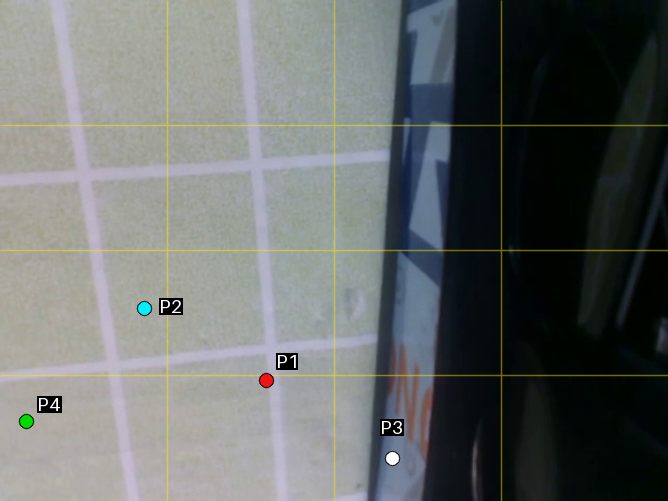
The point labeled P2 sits 15.6 centimeters from the camera.
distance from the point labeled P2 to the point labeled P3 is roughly 7.4 centimeters
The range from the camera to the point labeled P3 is 16.5 centimeters.
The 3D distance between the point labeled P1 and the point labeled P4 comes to 6.0 centimeters.
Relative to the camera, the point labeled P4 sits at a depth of 15.9 centimeters.
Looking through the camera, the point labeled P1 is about 16.6 centimeters away.
